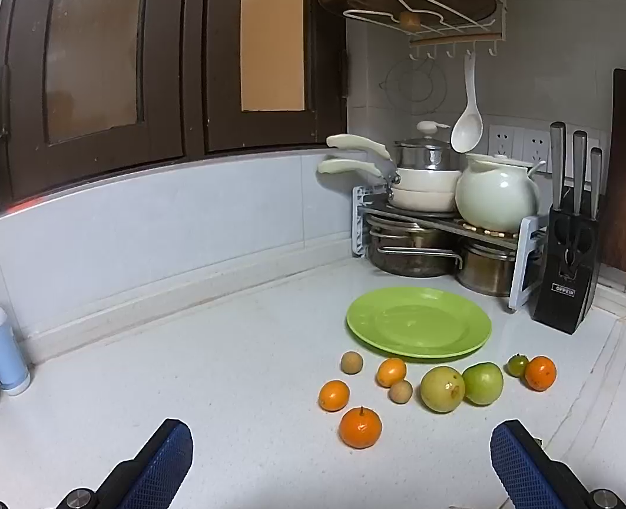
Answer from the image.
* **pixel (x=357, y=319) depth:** 0.534 metres
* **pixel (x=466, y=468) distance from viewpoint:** 0.271 metres
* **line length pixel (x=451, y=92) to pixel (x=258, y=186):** 0.469 metres
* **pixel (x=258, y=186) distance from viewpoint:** 0.690 metres
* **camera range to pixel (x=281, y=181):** 0.718 metres
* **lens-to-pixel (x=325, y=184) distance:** 0.784 metres
